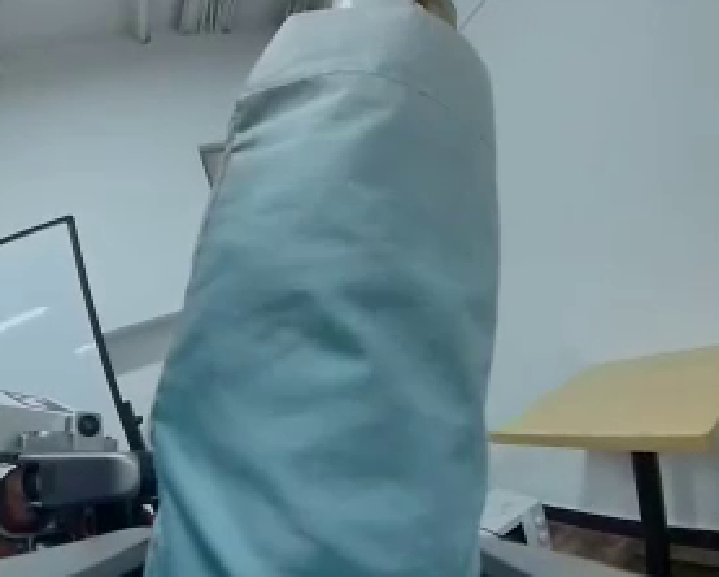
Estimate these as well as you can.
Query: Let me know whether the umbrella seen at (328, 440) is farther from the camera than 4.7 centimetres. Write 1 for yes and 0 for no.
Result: 1
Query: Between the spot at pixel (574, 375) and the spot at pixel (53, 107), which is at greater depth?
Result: The spot at pixel (53, 107)
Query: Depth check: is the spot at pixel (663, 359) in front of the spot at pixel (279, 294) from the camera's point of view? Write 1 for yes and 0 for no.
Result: 0
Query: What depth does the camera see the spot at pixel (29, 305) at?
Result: 88.2 centimetres
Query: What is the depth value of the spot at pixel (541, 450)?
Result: 160.6 centimetres
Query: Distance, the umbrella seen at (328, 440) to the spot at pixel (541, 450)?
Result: 188.1 centimetres
